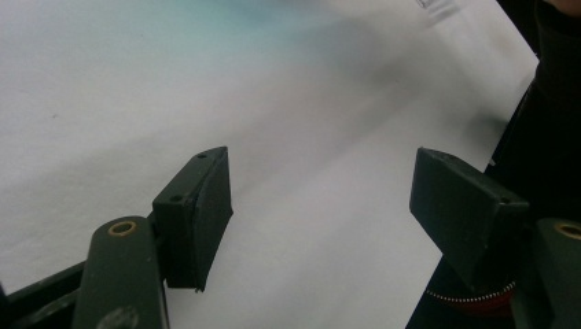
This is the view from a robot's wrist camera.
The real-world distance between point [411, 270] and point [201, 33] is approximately 7.6 inches.
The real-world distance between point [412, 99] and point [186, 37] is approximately 7.3 inches.
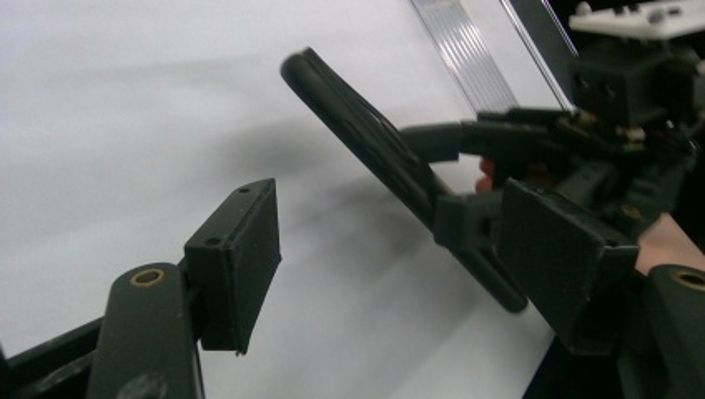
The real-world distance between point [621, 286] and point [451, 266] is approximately 8.0 inches.
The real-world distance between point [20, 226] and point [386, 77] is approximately 9.8 inches.
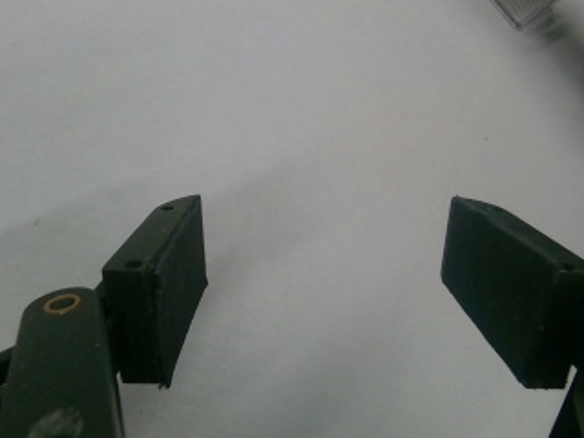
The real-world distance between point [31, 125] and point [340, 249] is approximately 4.7 inches.
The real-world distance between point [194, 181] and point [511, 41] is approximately 10.9 inches.
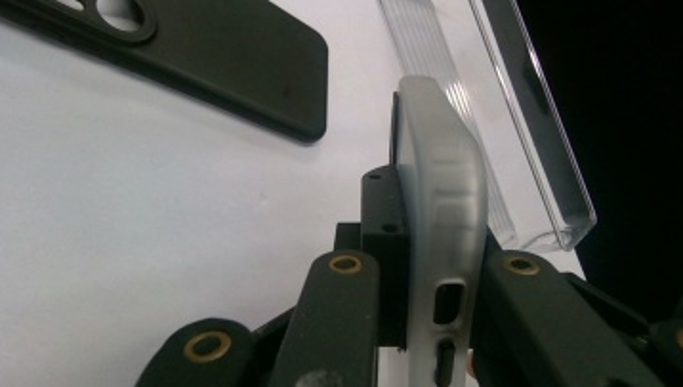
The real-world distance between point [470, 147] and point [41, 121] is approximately 6.2 inches.
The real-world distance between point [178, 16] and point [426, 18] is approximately 10.2 inches.
